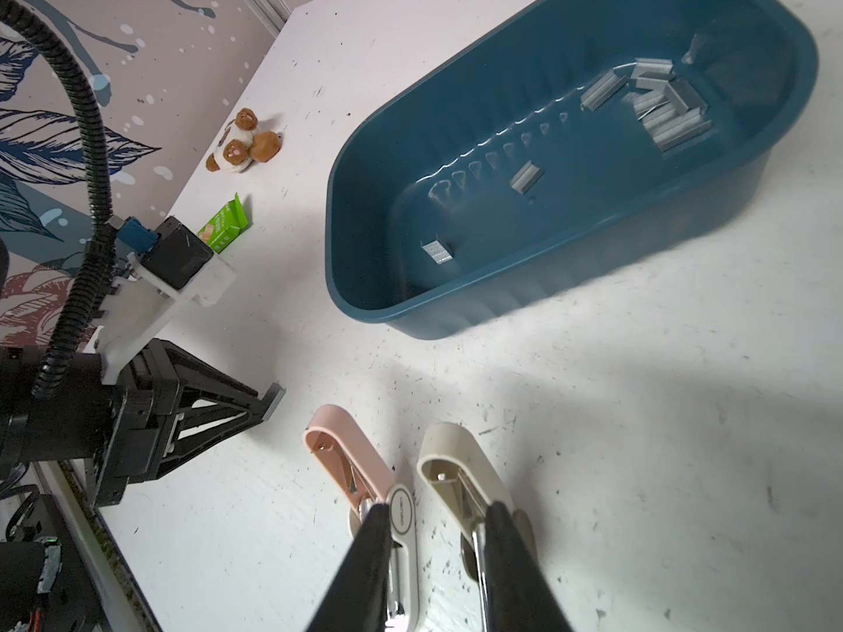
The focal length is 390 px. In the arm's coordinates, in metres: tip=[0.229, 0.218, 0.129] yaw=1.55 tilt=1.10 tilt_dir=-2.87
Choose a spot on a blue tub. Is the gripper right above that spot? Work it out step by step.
Blue tub: pixel (483, 310)
Going straight down, the gripper lands at: (559, 535)
Offset right in the image ≈ -0.016 m
Offset up in the image ≈ 0.102 m
Image right, in the arm's axes = (cos(yaw), sin(yaw)) = (cos(1.55), sin(1.55)) = (0.021, 1.000)
Image up, in the arm's axes = (-sin(yaw), cos(yaw)) = (-1.000, 0.021)
Move = offset right · image right + offset up · image up = -0.016 · (0.021, 1.000) + 0.102 · (-1.000, 0.021) = (-0.102, -0.014) m
Target = tip + move = (0.229, 0.218) + (-0.102, -0.014) = (0.127, 0.204) m
Distance to move = √((-0.102)² + (-0.014)²) = 0.103 m
Lined up (within 0.02 m)? 0.103 ≥ 0.02, so no
